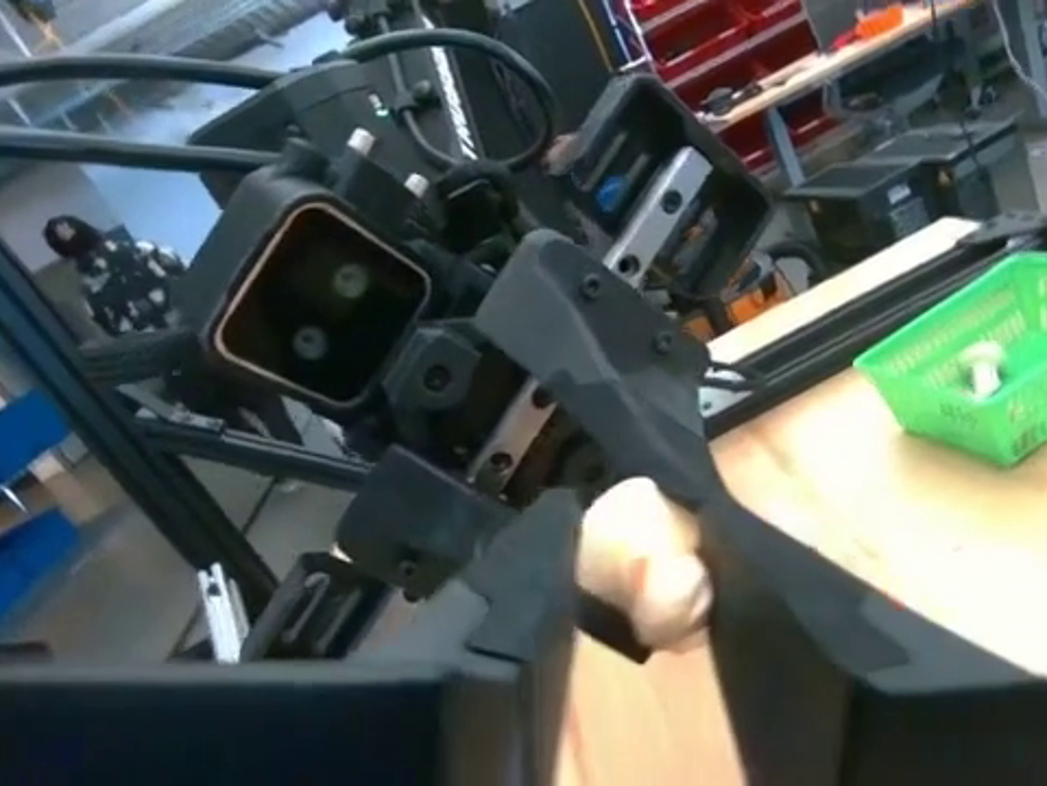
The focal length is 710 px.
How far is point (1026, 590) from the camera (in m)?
0.335
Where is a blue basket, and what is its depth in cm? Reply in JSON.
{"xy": [9, 439], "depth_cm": 336.1}
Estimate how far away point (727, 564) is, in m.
0.090
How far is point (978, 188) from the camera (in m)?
1.972
